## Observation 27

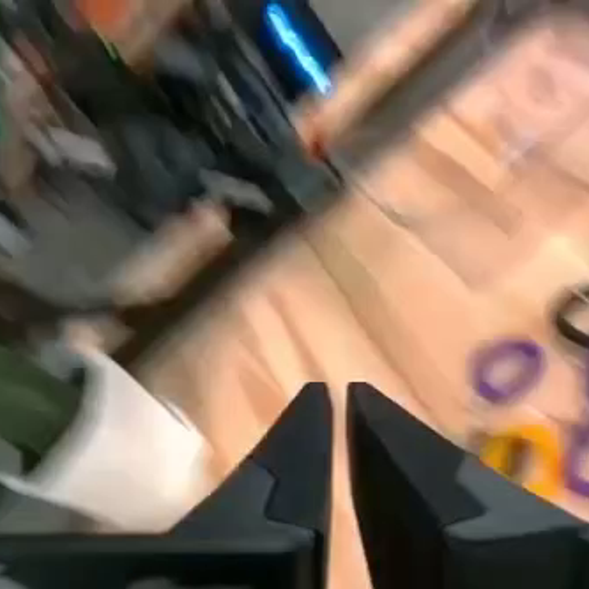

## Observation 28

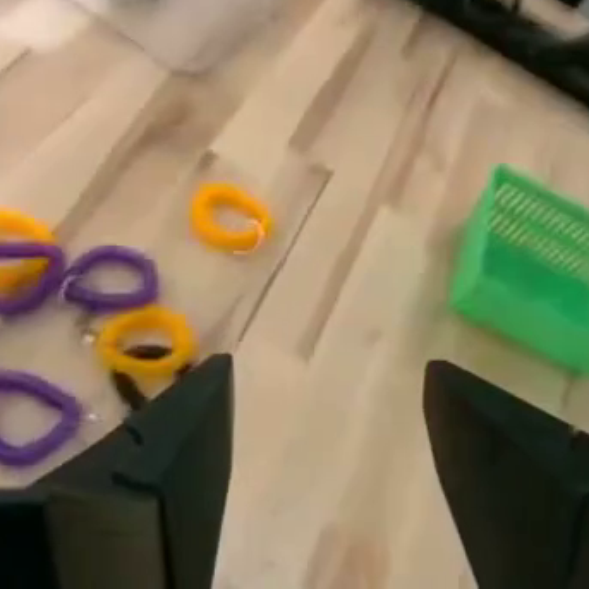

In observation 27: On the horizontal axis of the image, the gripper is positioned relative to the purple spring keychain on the left.
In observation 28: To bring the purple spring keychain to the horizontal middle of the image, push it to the right.
